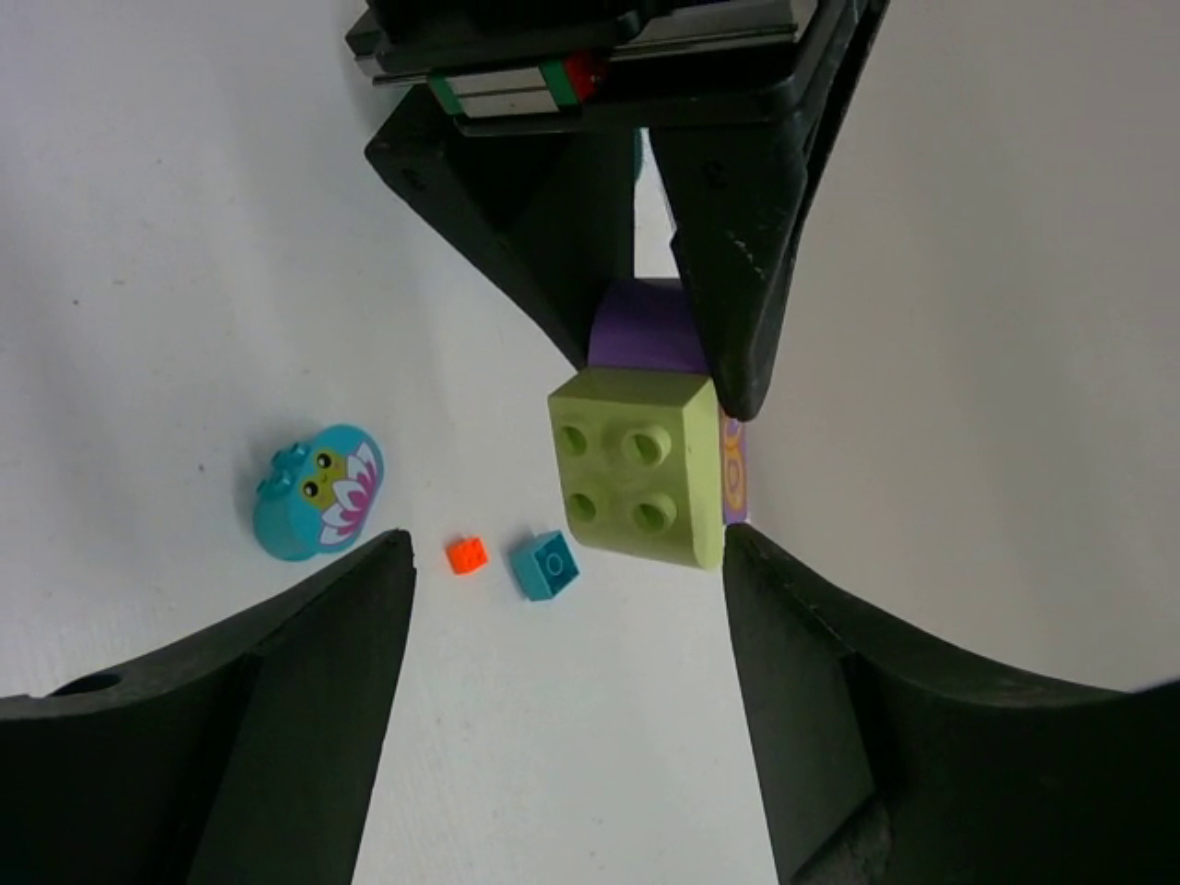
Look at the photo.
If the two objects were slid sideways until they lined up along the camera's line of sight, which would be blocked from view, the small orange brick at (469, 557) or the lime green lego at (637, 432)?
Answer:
The small orange brick.
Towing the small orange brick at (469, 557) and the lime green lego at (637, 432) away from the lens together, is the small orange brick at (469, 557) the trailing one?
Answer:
No.
